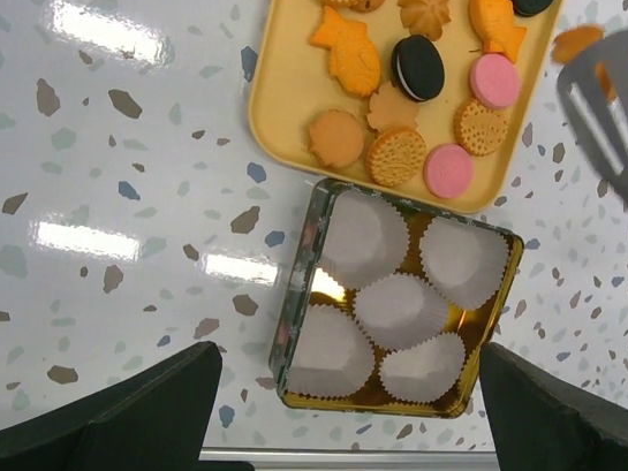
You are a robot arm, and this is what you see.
Prompt: To move the pink cookie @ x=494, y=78 away from the middle of the image, do I slide it left or right?
1) left 2) right
Response: 2

Prompt: If the image is split into two equal columns numbered 0 and 1 from the left, which holds the pink cookie, column 0 or column 1?
1) column 1 2) column 0
Response: 1

